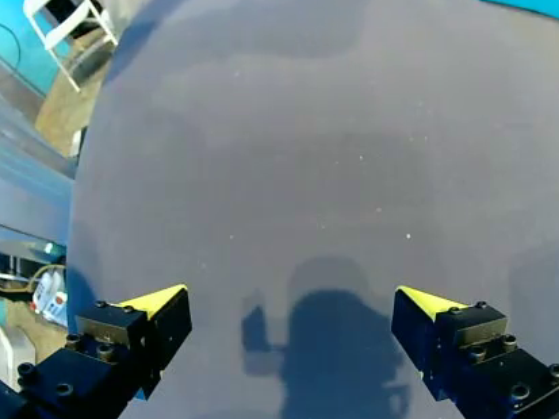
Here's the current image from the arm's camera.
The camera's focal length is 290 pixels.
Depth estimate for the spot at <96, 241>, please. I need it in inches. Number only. 11.4
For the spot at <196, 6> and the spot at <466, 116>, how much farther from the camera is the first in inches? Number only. 5.0
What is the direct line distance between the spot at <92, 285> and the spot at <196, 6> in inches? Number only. 17.8
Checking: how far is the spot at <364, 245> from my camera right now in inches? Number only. 9.4
